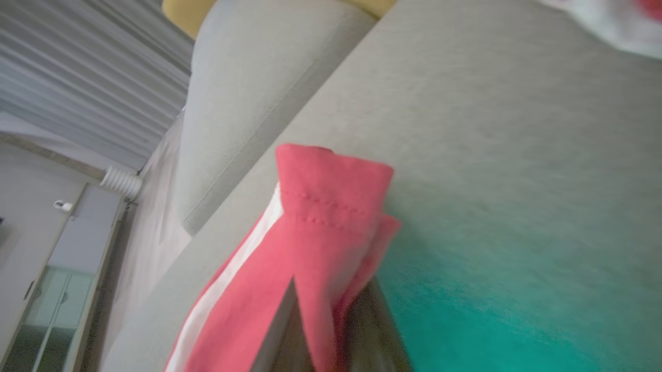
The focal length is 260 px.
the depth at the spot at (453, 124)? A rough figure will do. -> 0.13 m
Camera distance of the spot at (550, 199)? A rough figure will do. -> 0.09 m
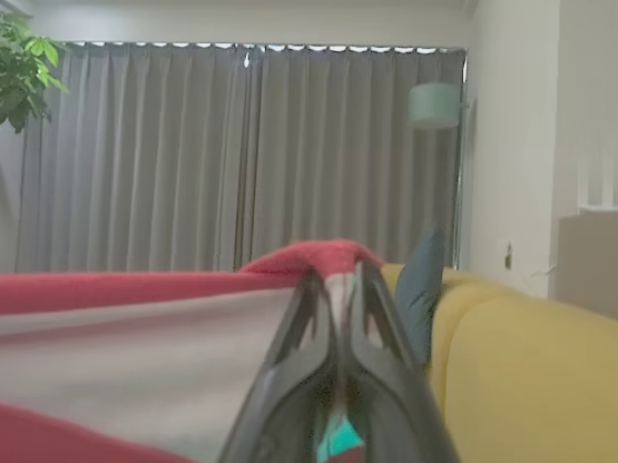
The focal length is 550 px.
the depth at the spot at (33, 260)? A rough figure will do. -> 3.82 m
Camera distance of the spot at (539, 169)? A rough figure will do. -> 1.74 m
